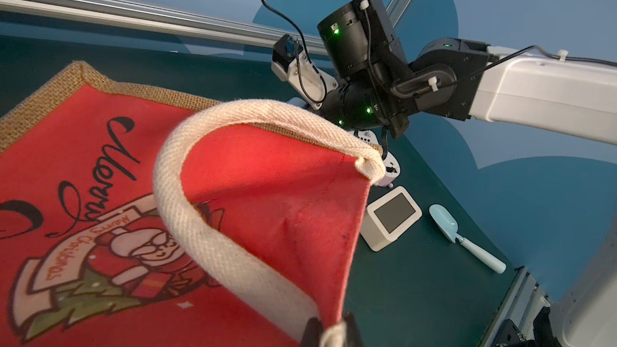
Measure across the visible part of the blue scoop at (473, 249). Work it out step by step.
Real size: about 20.7 cm
Edges: (429, 207), (499, 273)
Size in pixels = sqrt((499 - 429)^2 + (273 - 207)^2) = 96 px
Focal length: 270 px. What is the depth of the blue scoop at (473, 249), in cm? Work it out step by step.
Depth = focal length * real size / size in pixels = 270 * 20.7 / 96 = 58.2 cm
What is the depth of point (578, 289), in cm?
34.2
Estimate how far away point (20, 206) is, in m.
0.233
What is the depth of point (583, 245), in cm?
55.9
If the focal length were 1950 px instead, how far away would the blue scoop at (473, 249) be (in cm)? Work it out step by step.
Depth = focal length * real size / size in pixels = 1950 * 20.7 / 96 = 420.5 cm
